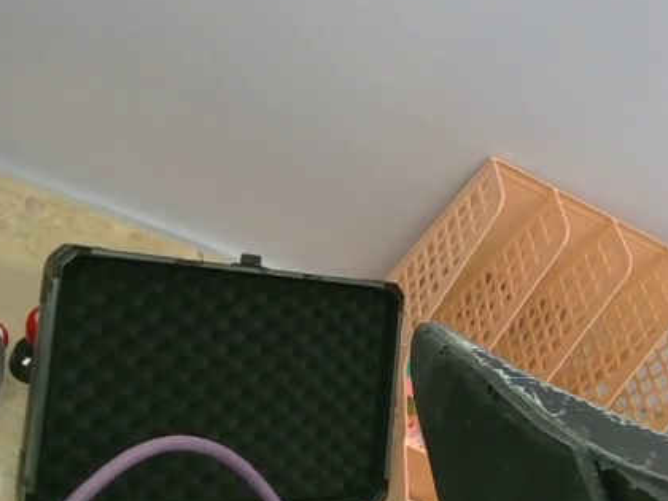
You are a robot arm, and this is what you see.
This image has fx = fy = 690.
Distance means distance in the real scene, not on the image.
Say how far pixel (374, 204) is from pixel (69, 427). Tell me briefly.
44.6 centimetres or so.

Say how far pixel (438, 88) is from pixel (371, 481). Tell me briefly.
39.8 centimetres or so.

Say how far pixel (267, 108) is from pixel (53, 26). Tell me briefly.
24.0 centimetres or so.

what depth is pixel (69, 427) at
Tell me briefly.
Roughly 51.0 centimetres.

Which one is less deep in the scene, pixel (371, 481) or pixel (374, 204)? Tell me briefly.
Pixel (371, 481) is closer to the camera.

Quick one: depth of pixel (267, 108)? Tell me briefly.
73.3 centimetres or so.

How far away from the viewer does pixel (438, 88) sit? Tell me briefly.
About 72.5 centimetres from the camera.

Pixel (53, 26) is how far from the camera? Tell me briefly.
The camera is 65.9 centimetres from pixel (53, 26).

